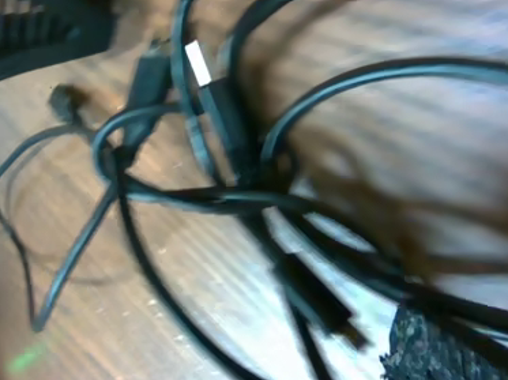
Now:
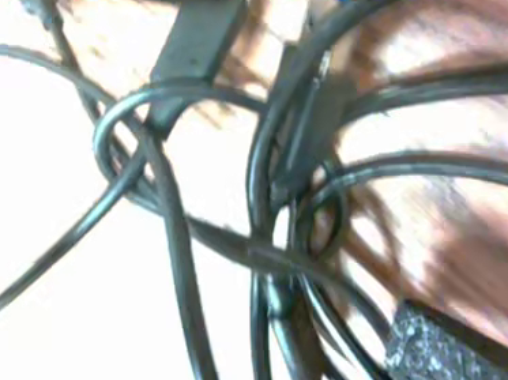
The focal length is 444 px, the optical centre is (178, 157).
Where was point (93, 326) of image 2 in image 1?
[88, 283]
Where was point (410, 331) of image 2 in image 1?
on the gripper
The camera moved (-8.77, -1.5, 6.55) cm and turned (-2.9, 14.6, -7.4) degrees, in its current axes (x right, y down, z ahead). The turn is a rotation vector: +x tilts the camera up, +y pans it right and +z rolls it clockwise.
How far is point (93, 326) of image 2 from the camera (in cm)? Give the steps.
In image 1: (88, 283)
Lens distortion: small
Corrected for the turn = (88, 283) rotated by (2.9, -14.6, 7.4) degrees = (-53, 248)
Disparity in x = -53 - 93 = -146 px
Pixels from centre = -53 - 178 = -231 px
Depth = (focal length · move right - pixels from centre · move ahead) / disparity = (444 · (-8.77) - (-231) · 6.55) / (-146) = (-3893.88 - (-1513.05)) / (-146) = -2380.83 / (-146) = 16.3 cm
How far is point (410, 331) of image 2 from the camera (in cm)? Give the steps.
In image 1: it moves with the camera, so can't triangulate
Depth ≈ 8.9 cm
